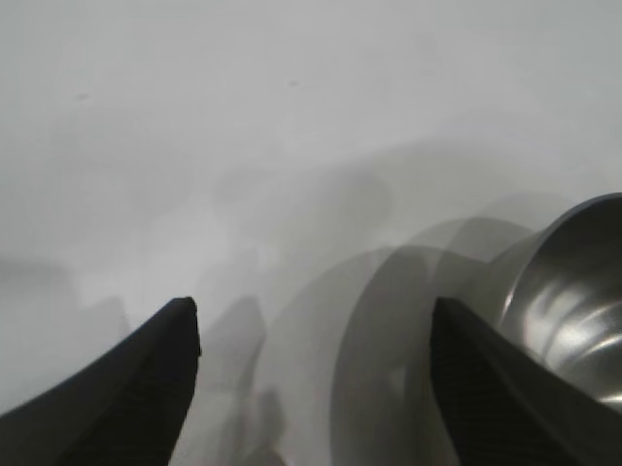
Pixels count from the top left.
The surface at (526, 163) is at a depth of 355 mm.
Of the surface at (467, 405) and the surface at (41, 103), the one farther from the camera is the surface at (41, 103).
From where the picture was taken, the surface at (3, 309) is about 198 mm away.
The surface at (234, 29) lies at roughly 279 mm from the camera.
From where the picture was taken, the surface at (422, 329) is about 283 mm away.
